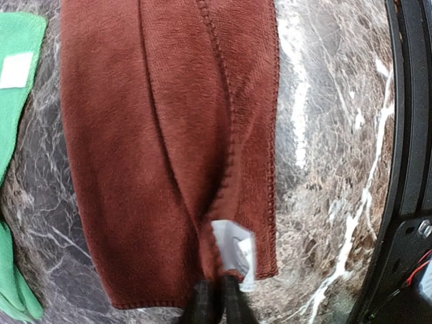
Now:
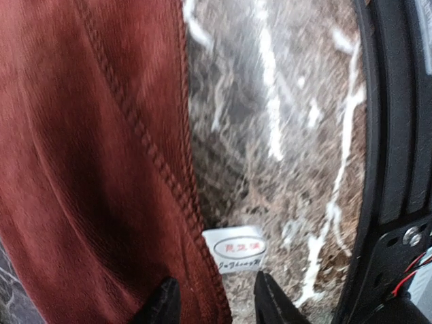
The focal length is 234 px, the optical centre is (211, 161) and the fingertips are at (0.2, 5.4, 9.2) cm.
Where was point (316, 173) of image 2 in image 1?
[357, 163]
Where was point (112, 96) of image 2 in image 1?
[224, 84]
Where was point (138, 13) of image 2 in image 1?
[246, 28]
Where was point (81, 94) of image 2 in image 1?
[202, 79]
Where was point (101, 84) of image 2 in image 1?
[217, 73]
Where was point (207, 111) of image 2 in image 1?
[288, 107]
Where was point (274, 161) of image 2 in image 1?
[329, 150]
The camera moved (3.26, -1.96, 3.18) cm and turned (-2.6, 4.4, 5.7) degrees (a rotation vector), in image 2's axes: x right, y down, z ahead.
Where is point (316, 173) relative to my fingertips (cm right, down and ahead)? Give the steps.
Same point in image 1: (357, 163)
Lens distortion: large, but it mostly cancels out here
Corrected for the turn = (357, 163) rotated by (2.6, -4.4, -5.7) degrees = (332, 139)
Disparity in y = 139 - 173 = -34 px
Pixels from centre = 139 - 161 = -22 px
Depth = (focal length · move down - pixels from centre · move ahead) / disparity = (234 · (-1.96) - (-22) · 3.18) / (-34) = (-458.64 - (-69.96)) / (-34) = -388.68 / (-34) = 11.4 cm
Right of the camera ≈ 5.5 cm
Down from the camera ≈ 0.6 cm
Offset = (right, down, depth) - fingertips = (5.5, 0.6, 11.4) - (0.2, 5.4, 9.2) = (5.3, -4.8, 2.2) cm
Is that point where the fingertips would close? no
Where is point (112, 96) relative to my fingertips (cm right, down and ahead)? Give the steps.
Same point in image 1: (224, 84)
Lens distortion: too large to triangulate
Depth ≈ 8.5 cm
Right of the camera ≈ -3.9 cm
Down from the camera ≈ -2.5 cm
Offset = (right, down, depth) - fingertips = (-3.9, -2.5, 8.5) - (0.2, 5.4, 9.2) = (-4.1, -7.9, -0.7) cm
Is that point where the fingertips would close? no
